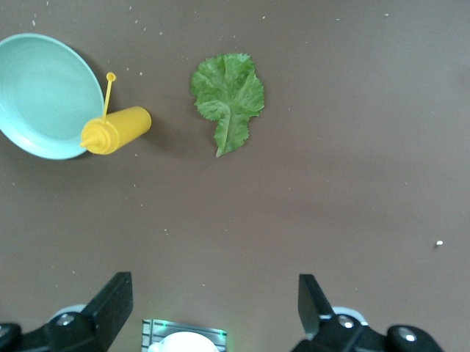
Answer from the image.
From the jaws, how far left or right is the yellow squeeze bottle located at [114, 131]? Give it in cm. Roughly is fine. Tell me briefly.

14 cm left, roughly.

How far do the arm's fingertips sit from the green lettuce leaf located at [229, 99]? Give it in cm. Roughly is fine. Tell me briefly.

Close to 36 cm.

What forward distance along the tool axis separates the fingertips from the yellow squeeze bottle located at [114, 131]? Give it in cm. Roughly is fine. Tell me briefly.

Around 21 cm forward.

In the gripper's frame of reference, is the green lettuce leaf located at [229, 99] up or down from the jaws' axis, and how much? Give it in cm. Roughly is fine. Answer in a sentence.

It's 15 cm up.

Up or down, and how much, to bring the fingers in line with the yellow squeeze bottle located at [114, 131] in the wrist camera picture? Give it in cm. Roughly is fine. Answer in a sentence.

Moving 9 cm up aligns it.

